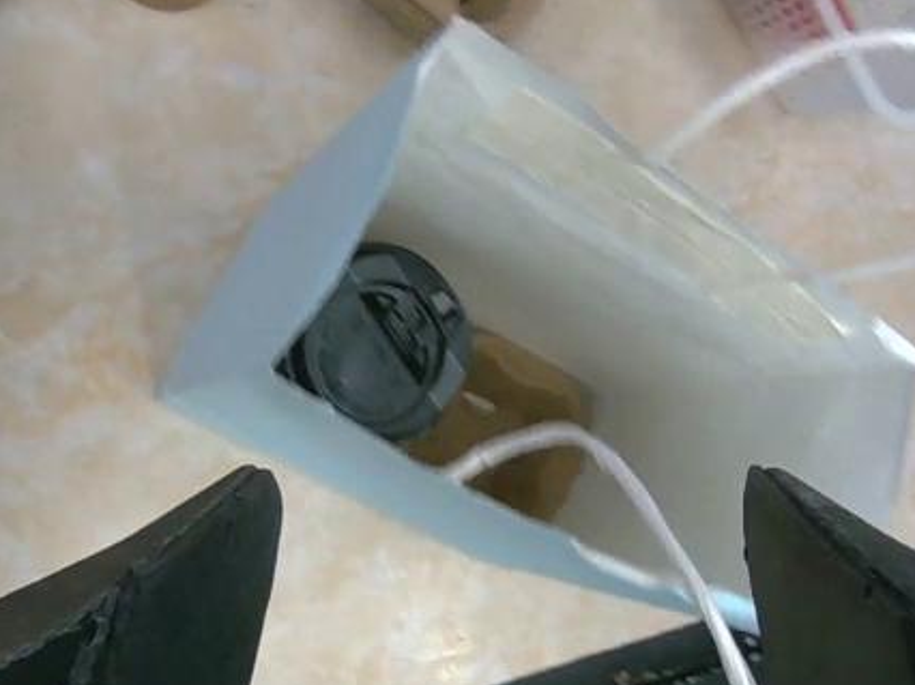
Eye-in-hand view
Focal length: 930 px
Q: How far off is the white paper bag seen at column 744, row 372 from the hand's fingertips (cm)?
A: Measured at the fingertips, my distance to the white paper bag seen at column 744, row 372 is 28.0 cm.
